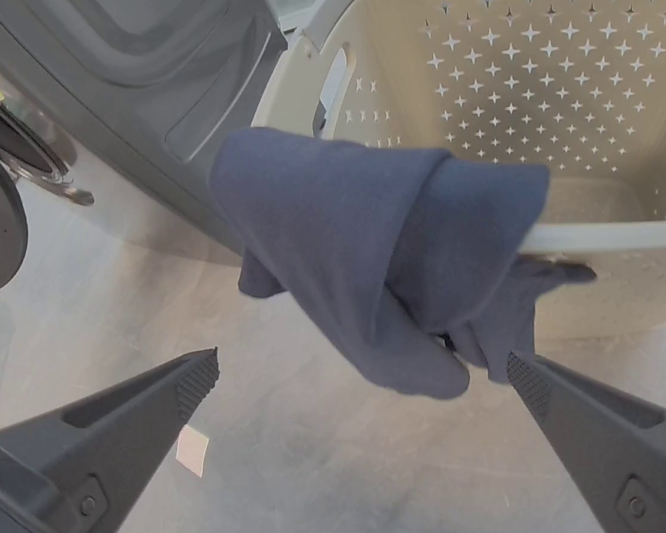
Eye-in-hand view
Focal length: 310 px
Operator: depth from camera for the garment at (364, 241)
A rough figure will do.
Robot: Roughly 10 cm.
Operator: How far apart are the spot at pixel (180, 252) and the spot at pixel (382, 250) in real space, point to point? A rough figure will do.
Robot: Roughly 62 cm.
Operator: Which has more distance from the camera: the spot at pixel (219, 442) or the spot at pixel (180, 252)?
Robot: The spot at pixel (180, 252).
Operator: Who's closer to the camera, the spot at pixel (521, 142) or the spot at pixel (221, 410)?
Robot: The spot at pixel (521, 142).
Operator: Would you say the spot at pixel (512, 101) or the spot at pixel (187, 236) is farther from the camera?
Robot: The spot at pixel (187, 236).
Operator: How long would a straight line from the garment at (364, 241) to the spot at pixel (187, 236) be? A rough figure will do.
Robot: Roughly 43 cm.
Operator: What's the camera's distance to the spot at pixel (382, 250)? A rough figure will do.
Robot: Roughly 10 cm.
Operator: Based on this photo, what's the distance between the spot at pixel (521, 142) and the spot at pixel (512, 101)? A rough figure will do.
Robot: Roughly 8 cm.
